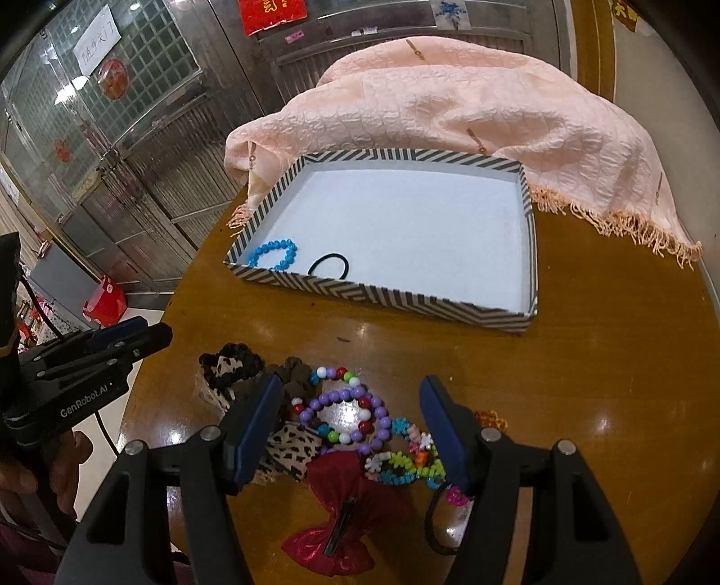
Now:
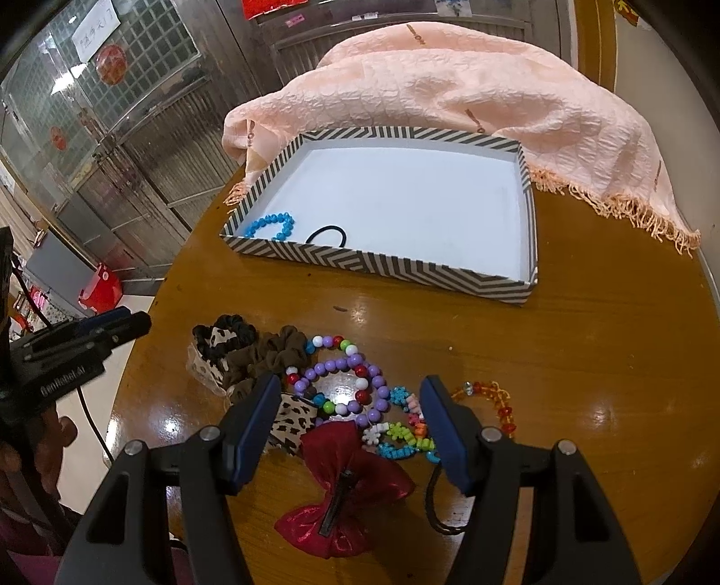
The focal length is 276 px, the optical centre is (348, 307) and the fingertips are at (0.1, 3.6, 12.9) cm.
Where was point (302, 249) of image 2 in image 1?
[305, 280]
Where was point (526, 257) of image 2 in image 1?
[527, 287]
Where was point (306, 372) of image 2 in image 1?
[311, 402]
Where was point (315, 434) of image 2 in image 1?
[320, 461]
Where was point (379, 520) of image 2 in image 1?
[380, 541]
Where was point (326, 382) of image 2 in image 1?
[330, 412]
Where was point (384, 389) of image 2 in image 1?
[387, 419]
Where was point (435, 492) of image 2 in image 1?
[434, 516]
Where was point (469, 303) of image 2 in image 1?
[470, 332]
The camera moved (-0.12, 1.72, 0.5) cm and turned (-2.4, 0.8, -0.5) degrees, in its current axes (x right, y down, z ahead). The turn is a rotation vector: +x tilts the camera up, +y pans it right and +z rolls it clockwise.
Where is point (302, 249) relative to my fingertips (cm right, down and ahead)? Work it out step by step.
Same point in image 1: (305, 280)
Lens distortion: small
With the camera's turn undone = (305, 280) rotated by (2.4, -0.8, 0.5) degrees = (301, 268)
Shift in y = 268 - 249 = 19 px
Pixels from centre = 268 - 307 = -39 px
Depth = (focal length * move down - pixels from centre * move ahead) / shift = (276 * 1.72 - (-39) * 0.5) / 19 = (474.72 - (-19.5)) / 19 = 494.22 / 19 = 26.0 cm
Right of the camera ~ -4.4 cm
Down from the camera ~ -5.6 cm
Offset = (right, down, depth) - fingertips = (-4.4, -5.6, 26.0) - (0.1, 3.6, 12.9) = (-4.5, -9.2, 13.1) cm
Between the fingers? no
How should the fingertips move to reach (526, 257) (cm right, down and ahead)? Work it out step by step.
Same point in image 1: (527, 287)
Lens distortion: too large to triangulate
Depth ~ 20.5 cm
Right of the camera ~ 15.8 cm
Down from the camera ~ -4.4 cm
Offset = (right, down, depth) - fingertips = (15.8, -4.4, 20.5) - (0.1, 3.6, 12.9) = (15.7, -8.0, 7.6) cm
Between the fingers? no
